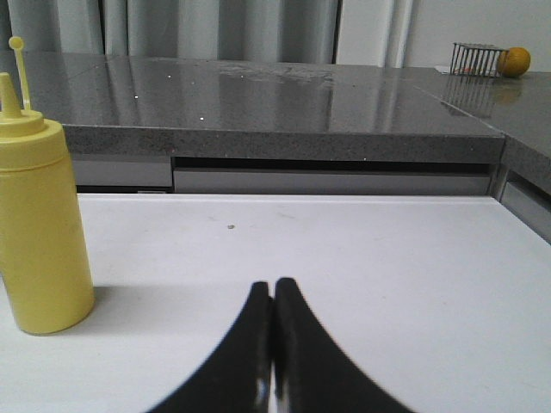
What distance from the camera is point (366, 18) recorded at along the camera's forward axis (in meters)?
1.070

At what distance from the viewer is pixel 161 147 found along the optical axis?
1.808ft

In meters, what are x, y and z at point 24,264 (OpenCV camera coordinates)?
(-0.181, 0.050, 0.312)

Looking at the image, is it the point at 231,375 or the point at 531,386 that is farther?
the point at 531,386

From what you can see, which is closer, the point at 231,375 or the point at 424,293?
the point at 231,375

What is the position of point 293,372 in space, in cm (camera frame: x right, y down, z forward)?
(0.3, 3.0, 7.3)

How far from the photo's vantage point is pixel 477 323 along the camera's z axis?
1.236ft

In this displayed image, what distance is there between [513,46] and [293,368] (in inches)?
51.28

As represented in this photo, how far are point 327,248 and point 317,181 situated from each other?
14.7 centimetres

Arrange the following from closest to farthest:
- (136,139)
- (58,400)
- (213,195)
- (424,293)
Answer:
(58,400), (424,293), (136,139), (213,195)

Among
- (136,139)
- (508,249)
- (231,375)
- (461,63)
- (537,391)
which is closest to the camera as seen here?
(231,375)

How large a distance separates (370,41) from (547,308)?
33.70 inches

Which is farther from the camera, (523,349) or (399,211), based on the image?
(399,211)

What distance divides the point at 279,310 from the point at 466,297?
37.1 centimetres

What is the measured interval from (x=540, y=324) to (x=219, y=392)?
1.330 feet

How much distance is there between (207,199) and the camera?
1.896 ft

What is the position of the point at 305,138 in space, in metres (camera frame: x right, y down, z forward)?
(0.043, -0.076, 0.556)

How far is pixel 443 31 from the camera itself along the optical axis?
3.616ft

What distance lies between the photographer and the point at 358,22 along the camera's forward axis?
1.075m

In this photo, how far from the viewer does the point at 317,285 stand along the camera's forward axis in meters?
0.416

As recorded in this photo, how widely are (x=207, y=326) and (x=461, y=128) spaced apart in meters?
0.448

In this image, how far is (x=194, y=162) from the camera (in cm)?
59.8

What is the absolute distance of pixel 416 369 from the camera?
32.7cm
